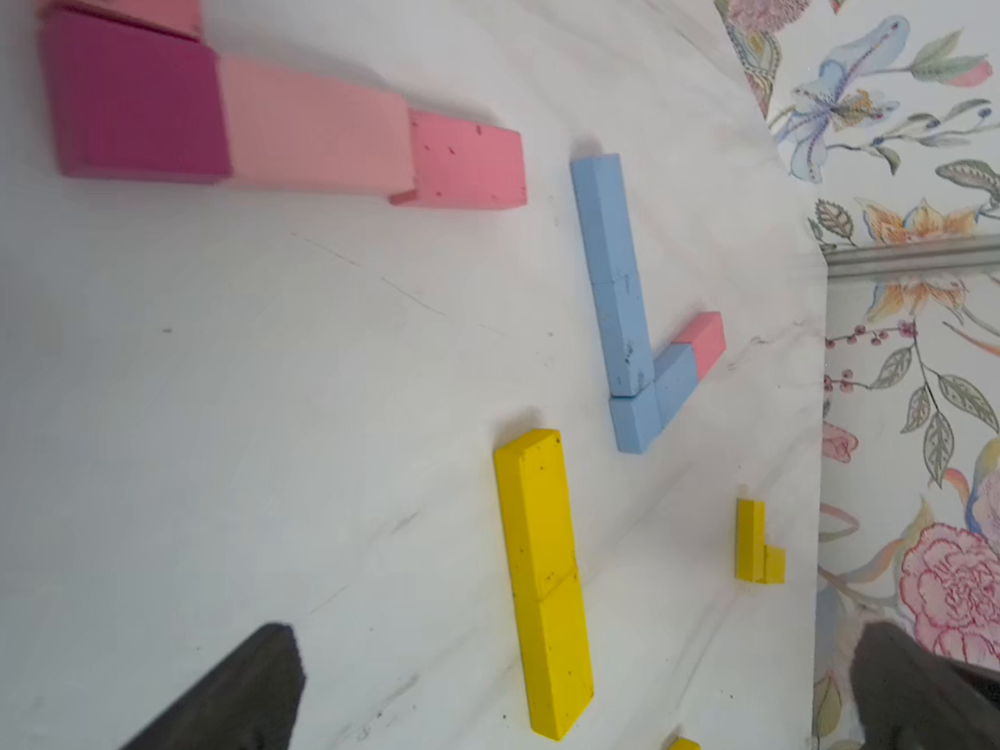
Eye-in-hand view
Estimate the gripper-frame move that brings the fingertips to the pink angle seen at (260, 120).
(1) left 8.3 centimetres; up 6.5 centimetres; forward 9.6 centimetres (2) left 8.3 centimetres; down 6.5 centimetres; forward 9.6 centimetres (3) right 8.3 centimetres; up 6.5 centimetres; forward 9.6 centimetres (4) right 8.3 centimetres; down 6.5 centimetres; forward 9.6 centimetres
1

How far left or right should I steer the arm to line up with the magenta block?
(1) right 9.8 centimetres (2) left 9.8 centimetres
2

What is the projected distance from the fingertips to the magenta block along the approach direction?
(1) 7.3 centimetres (2) 15.3 centimetres
1

